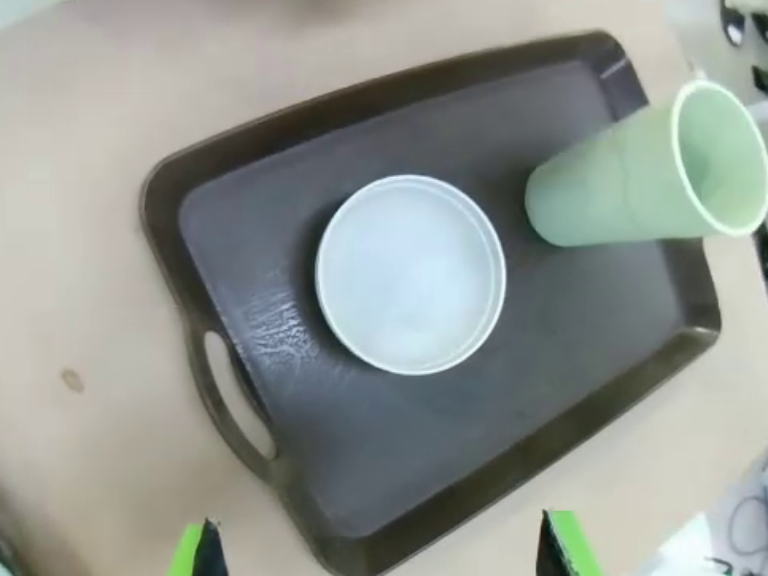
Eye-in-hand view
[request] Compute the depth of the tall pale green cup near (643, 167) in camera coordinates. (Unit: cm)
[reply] Around 27.9 centimetres.
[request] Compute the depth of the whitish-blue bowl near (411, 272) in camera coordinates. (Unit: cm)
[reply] Around 36.0 centimetres.
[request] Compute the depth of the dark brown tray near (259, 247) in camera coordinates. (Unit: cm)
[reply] Around 33.9 centimetres.
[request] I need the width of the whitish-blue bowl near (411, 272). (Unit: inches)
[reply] Somewhere near 4.5 inches.
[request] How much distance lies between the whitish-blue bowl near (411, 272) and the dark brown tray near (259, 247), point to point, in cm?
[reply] Straight line: 9.6 centimetres.
